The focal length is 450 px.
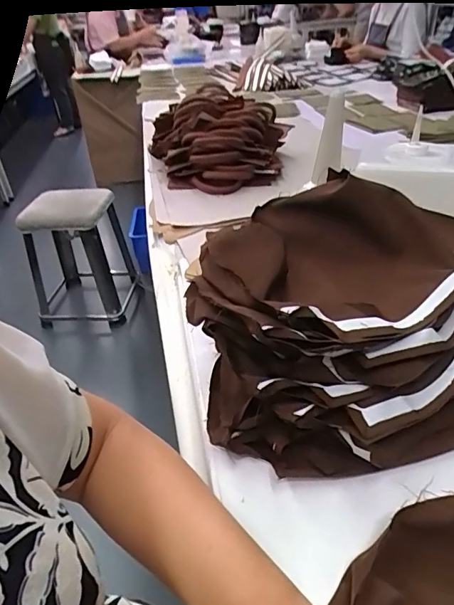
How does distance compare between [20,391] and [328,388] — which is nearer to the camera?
[20,391]

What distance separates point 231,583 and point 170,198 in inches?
32.77

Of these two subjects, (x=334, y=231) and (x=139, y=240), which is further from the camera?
(x=139, y=240)

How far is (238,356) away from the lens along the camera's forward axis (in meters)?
0.445

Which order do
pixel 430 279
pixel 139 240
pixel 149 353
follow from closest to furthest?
pixel 430 279 < pixel 149 353 < pixel 139 240

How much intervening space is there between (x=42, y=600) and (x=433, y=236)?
0.486m

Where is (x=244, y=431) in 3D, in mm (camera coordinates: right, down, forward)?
(16, 117, 403)

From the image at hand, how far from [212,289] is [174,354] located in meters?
0.212

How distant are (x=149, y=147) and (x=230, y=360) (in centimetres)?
103.0

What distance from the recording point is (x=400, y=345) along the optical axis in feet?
1.285

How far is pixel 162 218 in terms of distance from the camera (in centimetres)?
85.8

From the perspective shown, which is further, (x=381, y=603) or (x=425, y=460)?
(x=425, y=460)

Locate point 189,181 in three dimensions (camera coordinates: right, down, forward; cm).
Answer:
(-8.7, -28.3, 103.8)

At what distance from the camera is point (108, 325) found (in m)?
1.936

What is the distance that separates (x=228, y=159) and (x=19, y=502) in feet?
2.923

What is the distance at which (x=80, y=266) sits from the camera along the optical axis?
2071 mm

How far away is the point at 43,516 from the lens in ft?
0.853

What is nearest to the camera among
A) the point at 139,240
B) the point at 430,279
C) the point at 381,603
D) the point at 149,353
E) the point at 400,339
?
the point at 381,603

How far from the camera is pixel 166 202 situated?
100.7cm

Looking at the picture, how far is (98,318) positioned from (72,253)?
33.8 cm

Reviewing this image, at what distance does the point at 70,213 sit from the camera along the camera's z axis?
5.700 feet

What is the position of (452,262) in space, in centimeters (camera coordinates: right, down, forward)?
(24.8, -4.4, 49.1)

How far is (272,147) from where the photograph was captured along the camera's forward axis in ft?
3.741
